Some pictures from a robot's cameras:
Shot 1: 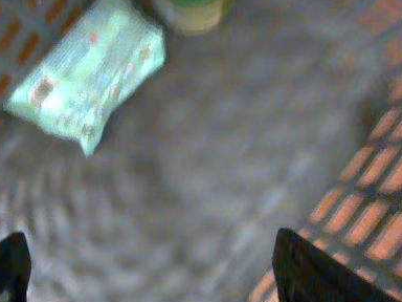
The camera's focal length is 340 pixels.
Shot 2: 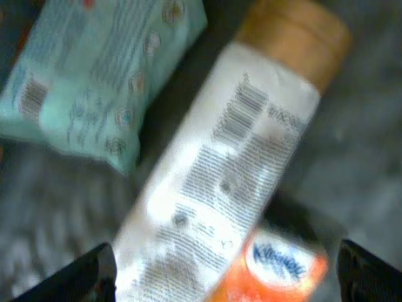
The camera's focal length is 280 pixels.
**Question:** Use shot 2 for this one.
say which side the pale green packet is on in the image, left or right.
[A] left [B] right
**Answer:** A

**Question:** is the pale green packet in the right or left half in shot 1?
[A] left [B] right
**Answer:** A

